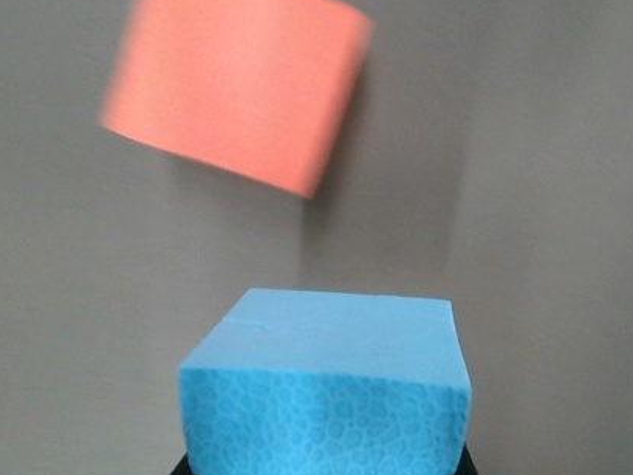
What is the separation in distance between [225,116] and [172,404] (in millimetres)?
141

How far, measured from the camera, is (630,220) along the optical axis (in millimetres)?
250

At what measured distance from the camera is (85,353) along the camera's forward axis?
0.854 ft

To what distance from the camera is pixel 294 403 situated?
0.405 feet

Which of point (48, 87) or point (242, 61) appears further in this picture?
point (48, 87)

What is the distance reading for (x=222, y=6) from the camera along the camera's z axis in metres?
0.176

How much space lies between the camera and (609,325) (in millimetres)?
261

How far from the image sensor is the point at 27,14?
0.230 m

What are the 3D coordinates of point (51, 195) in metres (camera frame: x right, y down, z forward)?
(-0.104, -0.017, 0.245)

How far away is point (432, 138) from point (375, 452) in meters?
0.150

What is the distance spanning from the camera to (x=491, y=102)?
9.38 inches

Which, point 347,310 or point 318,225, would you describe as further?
point 318,225

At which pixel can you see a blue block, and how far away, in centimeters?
(322, 472), 12.5 centimeters

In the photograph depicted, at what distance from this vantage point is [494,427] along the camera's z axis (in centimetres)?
27.2

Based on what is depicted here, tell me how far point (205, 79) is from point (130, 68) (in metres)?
0.022

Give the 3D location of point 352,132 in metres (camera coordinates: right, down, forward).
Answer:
(0.015, -0.042, 0.240)

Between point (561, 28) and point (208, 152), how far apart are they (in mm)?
151

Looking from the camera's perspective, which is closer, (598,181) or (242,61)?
(242,61)
